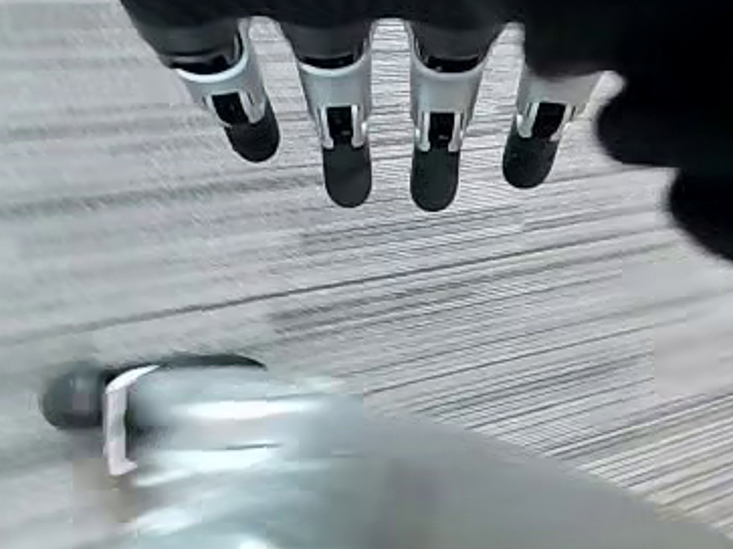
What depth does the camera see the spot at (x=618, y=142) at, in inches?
2.8 in.
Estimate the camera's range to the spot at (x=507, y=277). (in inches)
About 23.7 in.
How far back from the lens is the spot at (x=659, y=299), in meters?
The camera is 0.650 m from the spot at (x=659, y=299).
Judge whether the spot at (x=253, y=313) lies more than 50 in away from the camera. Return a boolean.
False
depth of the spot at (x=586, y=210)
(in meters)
Somewhere near 0.635 m.
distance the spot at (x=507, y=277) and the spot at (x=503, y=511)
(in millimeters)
Around 401 mm.
